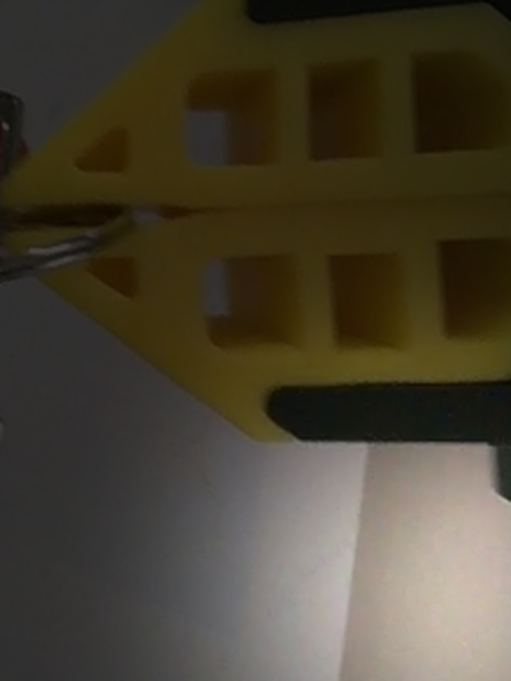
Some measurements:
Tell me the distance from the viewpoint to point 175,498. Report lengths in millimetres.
459 millimeters

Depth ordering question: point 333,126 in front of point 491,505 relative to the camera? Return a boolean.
true

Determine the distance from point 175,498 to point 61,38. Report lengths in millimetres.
230 millimeters

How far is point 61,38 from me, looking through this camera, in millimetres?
335 millimeters

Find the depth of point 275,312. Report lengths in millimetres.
101 millimeters

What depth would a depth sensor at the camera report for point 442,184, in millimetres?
92 millimeters

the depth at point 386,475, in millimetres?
712 millimeters

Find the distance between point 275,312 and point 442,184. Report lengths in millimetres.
23 millimeters

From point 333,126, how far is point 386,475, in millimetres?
631 millimeters

